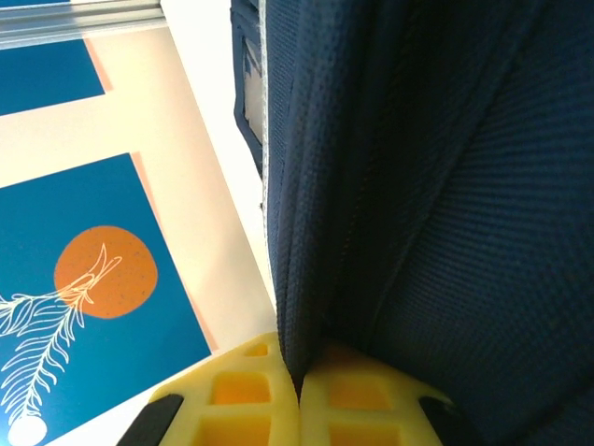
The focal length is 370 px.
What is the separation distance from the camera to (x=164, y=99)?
2.215 ft

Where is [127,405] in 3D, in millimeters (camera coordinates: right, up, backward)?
(-299, -321, -640)

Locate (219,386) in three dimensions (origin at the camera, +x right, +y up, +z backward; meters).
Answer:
(-0.015, -0.031, -0.069)

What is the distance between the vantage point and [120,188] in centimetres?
64.2

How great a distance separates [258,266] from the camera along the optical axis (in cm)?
74.8

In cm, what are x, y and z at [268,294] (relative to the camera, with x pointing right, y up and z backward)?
(-5.7, -14.3, -74.1)

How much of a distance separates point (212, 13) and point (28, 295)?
516 millimetres

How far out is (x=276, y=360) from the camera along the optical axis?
0.249 feet

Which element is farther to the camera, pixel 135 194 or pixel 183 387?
pixel 135 194

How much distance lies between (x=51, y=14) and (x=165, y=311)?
1.723ft

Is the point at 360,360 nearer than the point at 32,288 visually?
Yes

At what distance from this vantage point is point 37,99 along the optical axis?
0.591 m

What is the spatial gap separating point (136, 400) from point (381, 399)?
71.2 cm

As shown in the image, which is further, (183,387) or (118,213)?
(118,213)

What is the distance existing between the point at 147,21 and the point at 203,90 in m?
0.204

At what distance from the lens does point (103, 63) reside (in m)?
0.632

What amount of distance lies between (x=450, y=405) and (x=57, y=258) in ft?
2.249

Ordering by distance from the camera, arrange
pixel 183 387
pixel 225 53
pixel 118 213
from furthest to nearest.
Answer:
pixel 118 213, pixel 225 53, pixel 183 387

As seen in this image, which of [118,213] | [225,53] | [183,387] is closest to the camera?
[183,387]

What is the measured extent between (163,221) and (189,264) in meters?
0.093

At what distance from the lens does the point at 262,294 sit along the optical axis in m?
0.753

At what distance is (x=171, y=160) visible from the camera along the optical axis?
0.679 meters

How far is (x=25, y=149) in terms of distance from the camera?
583mm
